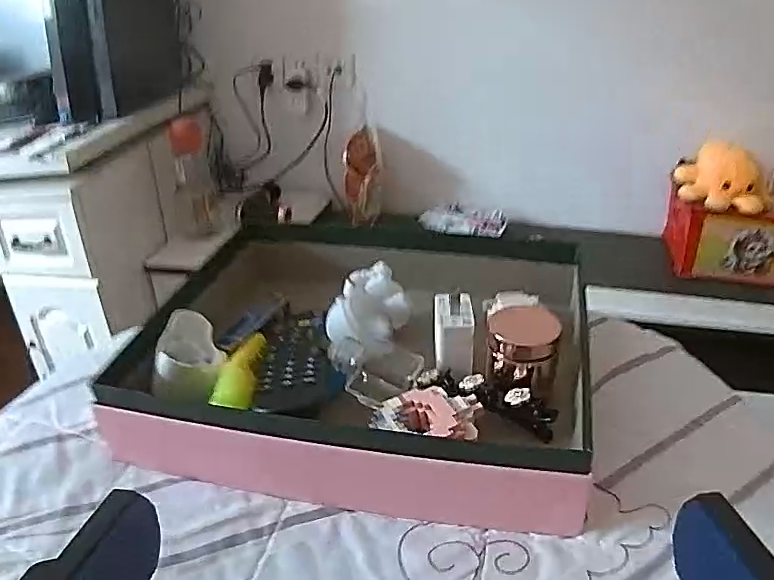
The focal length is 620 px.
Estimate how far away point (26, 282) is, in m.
1.10
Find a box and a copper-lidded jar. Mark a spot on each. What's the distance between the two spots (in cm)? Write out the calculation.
Box: pixel (504, 479), depth ≈ 28.6 cm
Copper-lidded jar: pixel (521, 335), depth ≈ 36.3 cm
Offset in the image plane ≈ 7.0 cm
Depth offset = 36.3 − 28.6 = 7.7 cm
Distance = √(offset in the image plane² + depth offset²) = √(7.0² + 7.7²) = 10.4 cm
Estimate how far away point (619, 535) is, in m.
0.29
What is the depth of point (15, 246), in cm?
105.2
